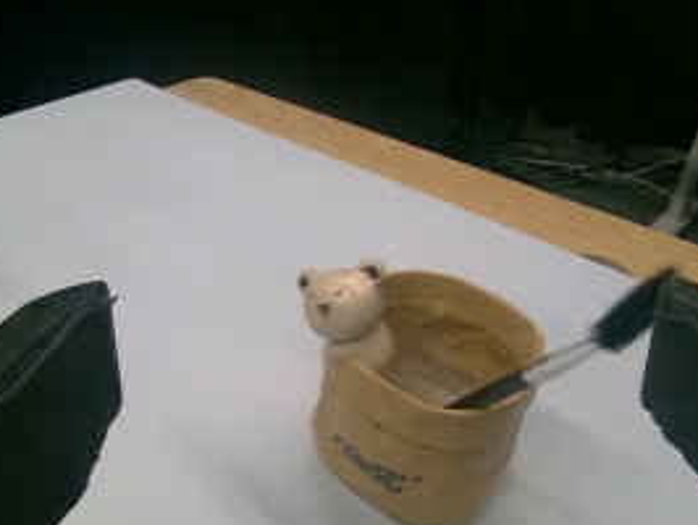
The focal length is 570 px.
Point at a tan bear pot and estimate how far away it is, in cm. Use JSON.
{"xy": [418, 455], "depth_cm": 19.7}
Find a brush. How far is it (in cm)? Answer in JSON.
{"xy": [526, 379], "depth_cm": 19.3}
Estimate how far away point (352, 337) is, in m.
0.20
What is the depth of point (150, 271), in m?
0.38
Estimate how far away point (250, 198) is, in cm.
45.1
